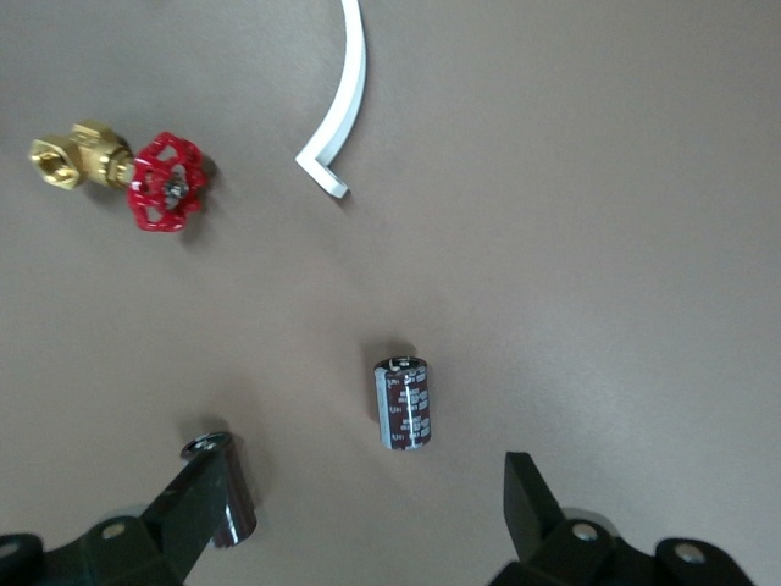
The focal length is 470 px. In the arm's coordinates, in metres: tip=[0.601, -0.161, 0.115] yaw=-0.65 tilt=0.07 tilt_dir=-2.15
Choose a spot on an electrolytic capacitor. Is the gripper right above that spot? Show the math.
Electrolytic capacitor: pixel (399, 377)
Going straight down, the gripper lands at: (374, 381)
Gap right in the picture ≈ 0.013 m
Gap up in the picture ≈ 0.004 m
Picture right, in the arm's axes = (cos(yaw), sin(yaw)) = (cos(-0.65), sin(-0.65)) = (0.796, -0.605)
Picture up, in the arm's axes = (-sin(yaw), cos(yaw)) = (0.605, 0.796)
Move = gap right * picture right + gap up * picture up = 0.013 * (0.796, -0.605) + 0.004 * (0.605, 0.796) = (0.013, -0.005) m
Goal = tip + move = (0.601, -0.161) + (0.013, -0.005) = (0.614, -0.166) m
Length of the move = sqrt(0.013^2 + (-0.005)^2) = 0.014 m
Lined up (within 0.02 m)? 0.014 < 0.02, so yes
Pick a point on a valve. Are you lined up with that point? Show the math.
Valve: pixel (164, 177)
Going straight down, the gripper lands at: (374, 381)
Gap right in the picture ≈ -0.098 m
Gap up in the picture ≈ 0.111 m
Picture right, in the arm's axes = (cos(yaw), sin(yaw)) = (cos(-0.65), sin(-0.65)) = (0.796, -0.605)
Picture up, in the arm's axes = (-sin(yaw), cos(yaw)) = (0.605, 0.796)
Move = gap right * picture right + gap up * picture up = -0.098 * (0.796, -0.605) + 0.111 * (0.605, 0.796) = (-0.011, 0.148) m
Goal = tip + move = (0.601, -0.161) + (-0.011, 0.148) = (0.590, -0.013) m
Length of the move = sqrt((-0.011)^2 + 0.148^2) = 0.148 m
Lined up (within 0.02 m)? 0.148 >= 0.02, so no
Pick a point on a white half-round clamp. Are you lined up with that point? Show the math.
White half-round clamp: pixel (332, 133)
Going straight down, the gripper lands at: (374, 381)
Gap right in the picture ≈ -0.018 m
Gap up in the picture ≈ 0.133 m
Picture right, in the arm's axes = (cos(yaw), sin(yaw)) = (cos(-0.65), sin(-0.65)) = (0.796, -0.605)
Picture up, in the arm's axes = (-sin(yaw), cos(yaw)) = (0.605, 0.796)
Move = gap right * picture right + gap up * picture up = -0.018 * (0.796, -0.605) + 0.133 * (0.605, 0.796) = (0.066, 0.117) m
Goal = tip + move = (0.601, -0.161) + (0.066, 0.117) = (0.667, -0.044) m
Length of the move = sqrt(0.066^2 + 0.117^2) = 0.134 m
Lined up (within 0.02 m)? 0.134 >= 0.02, so no
